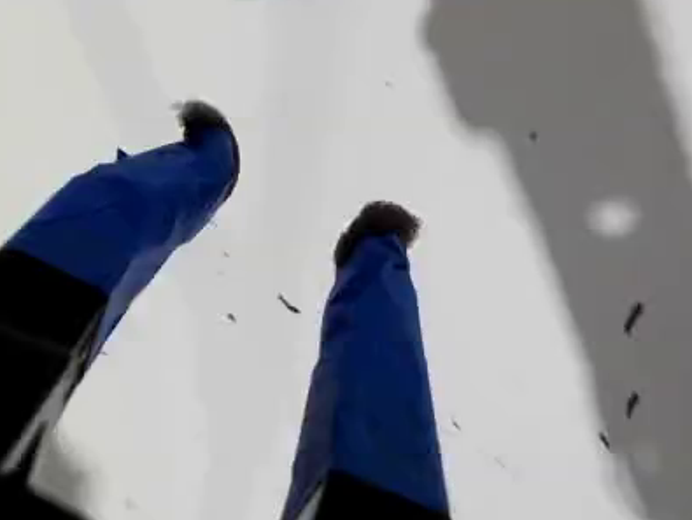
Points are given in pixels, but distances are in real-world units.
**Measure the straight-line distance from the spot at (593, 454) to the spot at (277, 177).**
Straight line: 15.6 centimetres.

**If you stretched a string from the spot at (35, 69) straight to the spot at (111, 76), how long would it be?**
They're about 4.1 centimetres apart.

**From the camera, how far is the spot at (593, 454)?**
Somewhere near 30.7 centimetres.

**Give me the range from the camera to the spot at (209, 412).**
Roughly 38.7 centimetres.

